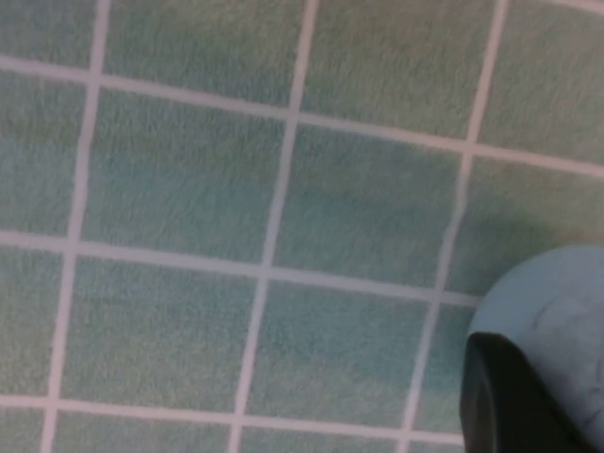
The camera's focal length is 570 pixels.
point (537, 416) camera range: 3.3 inches
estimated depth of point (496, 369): 3.8 inches
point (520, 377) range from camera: 3.7 inches
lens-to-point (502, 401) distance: 3.4 inches
